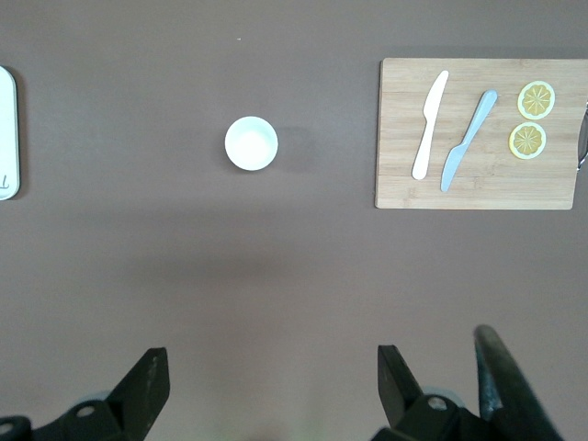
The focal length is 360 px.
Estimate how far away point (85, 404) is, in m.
0.105
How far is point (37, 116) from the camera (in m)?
0.584
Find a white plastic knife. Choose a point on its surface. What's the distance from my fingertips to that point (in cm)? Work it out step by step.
Where the fingertips would meet: pixel (272, 351), depth ~ 16.4 cm
White plastic knife: pixel (434, 98), depth ~ 56.0 cm
Ahead = object depth - fingertip depth = 56.0 - 16.4 = 39.6 cm
Right of the fingertips ~ 22.9 cm
Down from the fingertips ~ -25.5 cm
Distance = sqrt(ahead**2 + right**2 + down**2) = sqrt(39.6**2 + 22.9**2 + (-25.5)**2) = 52.4 cm
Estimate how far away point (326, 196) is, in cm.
60.3
